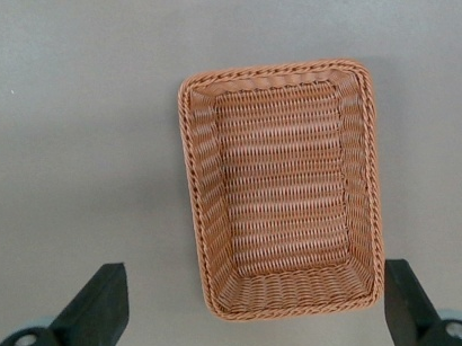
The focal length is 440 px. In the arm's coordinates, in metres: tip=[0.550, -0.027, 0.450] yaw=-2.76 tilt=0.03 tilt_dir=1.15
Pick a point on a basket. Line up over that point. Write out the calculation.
Basket: pixel (278, 139)
Spot straight below the gripper: (281, 110)
Offset right in the picture ≈ -0.004 m
Offset up in the picture ≈ -0.040 m
Picture right, in the arm's axes = (cos(yaw), sin(yaw)) = (cos(-2.76), sin(-2.76)) = (-0.928, -0.372)
Picture up, in the arm's axes = (-sin(yaw), cos(yaw)) = (0.372, -0.928)
Move = offset right × picture right + offset up × picture up = -0.004 × (-0.928, -0.372) + (-0.040) × (0.372, -0.928) = (-0.011, 0.039) m
New position = tip + move = (0.550, -0.027) + (-0.011, 0.039) = (0.539, 0.012) m
Distance to move = √((-0.011)² + 0.039²) = 0.041 m
Lined up already (within 0.02 m)? 0.041 ≥ 0.02, so no
